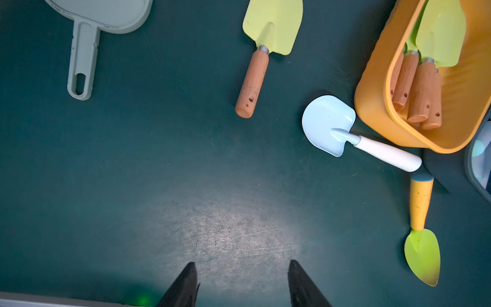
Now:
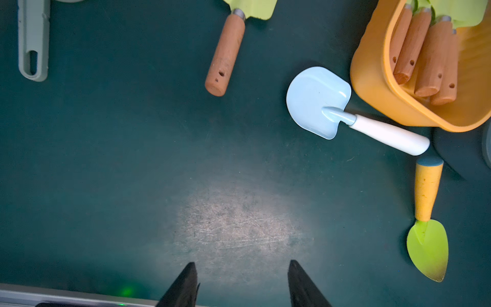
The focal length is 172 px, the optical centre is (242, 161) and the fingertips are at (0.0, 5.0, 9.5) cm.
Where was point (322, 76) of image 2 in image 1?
[332, 103]
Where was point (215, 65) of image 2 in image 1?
[245, 92]
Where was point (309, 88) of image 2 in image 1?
[321, 112]
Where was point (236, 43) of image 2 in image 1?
[262, 74]
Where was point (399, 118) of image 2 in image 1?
[395, 139]
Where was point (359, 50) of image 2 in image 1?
[362, 82]
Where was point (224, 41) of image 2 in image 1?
[253, 73]
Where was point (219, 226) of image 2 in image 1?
[238, 235]
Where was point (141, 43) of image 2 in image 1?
[177, 70]
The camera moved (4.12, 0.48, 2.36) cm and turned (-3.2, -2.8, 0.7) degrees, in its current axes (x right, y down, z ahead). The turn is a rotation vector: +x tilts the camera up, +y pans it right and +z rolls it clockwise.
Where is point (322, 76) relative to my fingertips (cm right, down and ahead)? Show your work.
Same point in image 1: (332, 103)
Lens distortion: small
With the camera's turn undone = (332, 103) rotated by (3.2, 2.8, -0.7) degrees = (344, 89)
Parallax in x = 344 - 322 = 22 px
Pixels from centre = 344 - 242 = 102 px
Depth = (focal length · move right - pixels from centre · move ahead) / parallax = (172 · 4.12 - 102 · 2.36) / 22 = (708.64 - 240.72) / 22 = 467.92 / 22 = 21.3 cm
Right of the camera ≈ 10.0 cm
Down from the camera ≈ -10.0 cm
From the fingertips = (right, down, depth) - fingertips = (10.0, -10.0, 21.3) - (0.0, 5.0, 9.5) = (10.0, -15.0, 11.8) cm
Between the fingers? no
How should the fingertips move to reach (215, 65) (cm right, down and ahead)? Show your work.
Same point in image 1: (245, 92)
Lens distortion: small
With the camera's turn undone = (245, 92) rotated by (3.2, 2.8, -0.7) degrees = (253, 80)
Parallax in x = 253 - 215 = 38 px
Pixels from centre = 253 - 242 = 11 px
Depth = (focal length · move right - pixels from centre · move ahead) / parallax = (172 · 4.12 - 11 · 2.36) / 38 = (708.64 - 25.96) / 38 = 682.68 / 38 = 18.0 cm
Right of the camera ≈ -2.9 cm
Down from the camera ≈ -9.5 cm
From the fingertips = (right, down, depth) - fingertips = (-2.9, -9.5, 18.0) - (0.0, 5.0, 9.5) = (-2.9, -14.5, 8.5) cm
Between the fingers? no
